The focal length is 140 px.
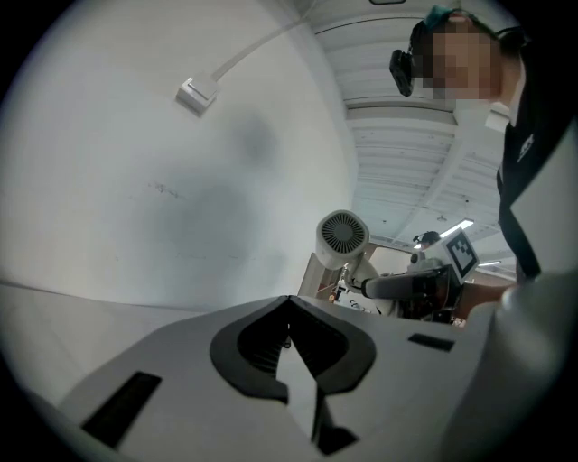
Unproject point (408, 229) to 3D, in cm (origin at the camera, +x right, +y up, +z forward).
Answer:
(341.3, 1.7, 315.8)

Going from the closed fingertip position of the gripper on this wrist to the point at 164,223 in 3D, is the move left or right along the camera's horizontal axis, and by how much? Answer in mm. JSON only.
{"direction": "left", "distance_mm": 316}

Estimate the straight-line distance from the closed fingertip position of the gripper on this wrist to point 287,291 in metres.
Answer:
0.817

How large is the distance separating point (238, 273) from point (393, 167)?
8.018ft

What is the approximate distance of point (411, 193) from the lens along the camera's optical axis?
200.5 cm

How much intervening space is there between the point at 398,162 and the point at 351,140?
2.743 ft

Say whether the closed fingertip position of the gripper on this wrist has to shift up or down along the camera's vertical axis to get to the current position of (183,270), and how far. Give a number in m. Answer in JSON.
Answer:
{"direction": "down", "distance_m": 0.062}

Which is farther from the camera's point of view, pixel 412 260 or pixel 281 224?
pixel 281 224

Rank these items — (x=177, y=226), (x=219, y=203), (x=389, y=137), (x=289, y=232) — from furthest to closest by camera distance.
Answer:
(x=389, y=137)
(x=289, y=232)
(x=219, y=203)
(x=177, y=226)

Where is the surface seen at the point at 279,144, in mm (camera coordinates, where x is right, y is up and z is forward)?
(-40, 368, 530)

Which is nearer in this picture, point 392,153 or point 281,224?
point 281,224

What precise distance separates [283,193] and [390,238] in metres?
5.549

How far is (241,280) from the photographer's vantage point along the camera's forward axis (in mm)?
518

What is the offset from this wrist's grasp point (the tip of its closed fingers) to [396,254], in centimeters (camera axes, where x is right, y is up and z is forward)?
(27.9, -1.1, 19.8)

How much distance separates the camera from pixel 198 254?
0.359 m

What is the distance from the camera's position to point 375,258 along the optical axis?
356 mm

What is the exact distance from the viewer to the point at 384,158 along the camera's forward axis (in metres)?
1.620

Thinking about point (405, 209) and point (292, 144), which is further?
point (405, 209)

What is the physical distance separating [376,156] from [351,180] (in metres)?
0.573

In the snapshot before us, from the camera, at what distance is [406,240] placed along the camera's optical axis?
3.913 metres

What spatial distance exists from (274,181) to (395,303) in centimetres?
55.2

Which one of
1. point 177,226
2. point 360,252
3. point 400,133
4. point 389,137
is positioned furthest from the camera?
point 389,137

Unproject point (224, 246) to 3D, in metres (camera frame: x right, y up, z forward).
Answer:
(-0.215, -0.056, 0.430)

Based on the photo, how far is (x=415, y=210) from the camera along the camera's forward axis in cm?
238.1

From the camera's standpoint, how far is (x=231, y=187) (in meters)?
0.407

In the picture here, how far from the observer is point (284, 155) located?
22.50 inches

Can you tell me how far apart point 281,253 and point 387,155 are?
80.46 inches
